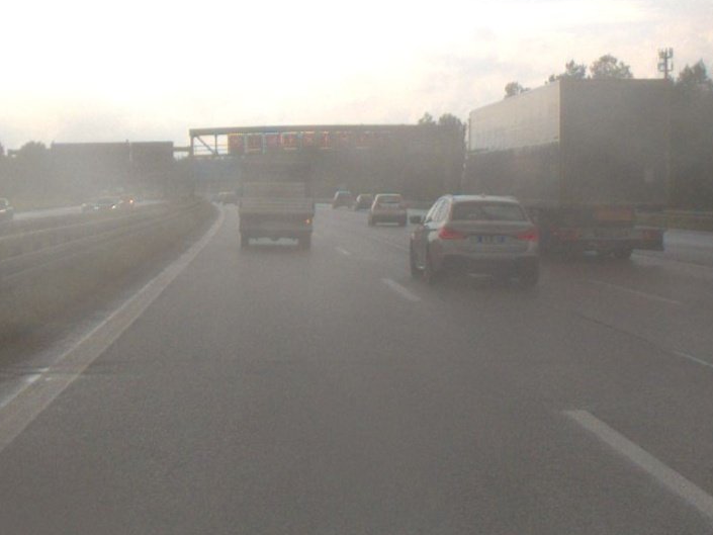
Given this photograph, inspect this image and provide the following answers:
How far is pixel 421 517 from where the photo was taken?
745cm

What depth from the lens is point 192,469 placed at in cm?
862

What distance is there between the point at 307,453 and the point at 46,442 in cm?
159

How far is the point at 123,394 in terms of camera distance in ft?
38.9

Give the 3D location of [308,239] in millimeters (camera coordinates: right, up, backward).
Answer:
(-1261, 721, -43386)

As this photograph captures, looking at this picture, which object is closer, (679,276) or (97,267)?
(97,267)

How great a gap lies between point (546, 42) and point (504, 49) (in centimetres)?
95

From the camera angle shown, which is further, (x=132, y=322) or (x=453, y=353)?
(x=132, y=322)

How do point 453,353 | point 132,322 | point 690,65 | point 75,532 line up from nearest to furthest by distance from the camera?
1. point 75,532
2. point 453,353
3. point 132,322
4. point 690,65

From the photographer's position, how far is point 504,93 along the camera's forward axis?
36327mm

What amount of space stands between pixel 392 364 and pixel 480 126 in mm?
22930

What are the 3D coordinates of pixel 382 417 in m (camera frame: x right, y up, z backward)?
(0.17, -0.91, -10.47)

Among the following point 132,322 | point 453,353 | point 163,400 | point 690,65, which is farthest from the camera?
point 690,65

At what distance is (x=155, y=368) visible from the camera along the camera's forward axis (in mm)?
13371

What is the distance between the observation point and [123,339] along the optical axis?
52.7 feet

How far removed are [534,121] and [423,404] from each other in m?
25.7

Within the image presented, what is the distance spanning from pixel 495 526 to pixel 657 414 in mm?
4071

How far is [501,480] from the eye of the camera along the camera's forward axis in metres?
8.29

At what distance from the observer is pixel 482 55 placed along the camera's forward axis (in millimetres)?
36164

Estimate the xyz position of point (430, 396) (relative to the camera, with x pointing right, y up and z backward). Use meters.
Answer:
(0.52, -0.87, -11.60)

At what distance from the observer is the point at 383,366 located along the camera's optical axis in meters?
13.5

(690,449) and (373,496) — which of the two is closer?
(373,496)

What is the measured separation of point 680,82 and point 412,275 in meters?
13.0
